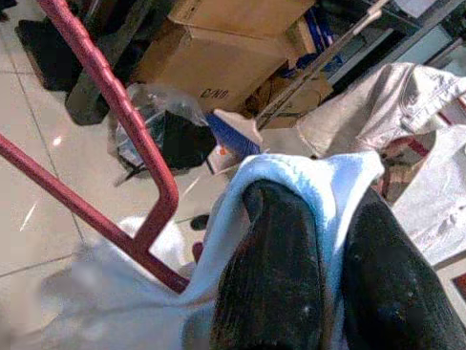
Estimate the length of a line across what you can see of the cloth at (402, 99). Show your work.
Real span ≈ 37.7 cm
Edges: (302, 138), (464, 76)
Span in pixels = √((464 − 302)² + (138 − 76)²) = 173 px
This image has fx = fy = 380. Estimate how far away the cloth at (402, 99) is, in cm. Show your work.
Distance = focal length × real span / span in pixels = 380 × 37.7 / 173 = 82.8 cm
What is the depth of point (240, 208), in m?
0.095
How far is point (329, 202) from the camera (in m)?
0.076
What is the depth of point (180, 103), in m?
1.116
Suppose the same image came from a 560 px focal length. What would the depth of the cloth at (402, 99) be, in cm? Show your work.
Distance = focal length × real span / span in pixels = 560 × 37.7 / 173 = 122.0 cm
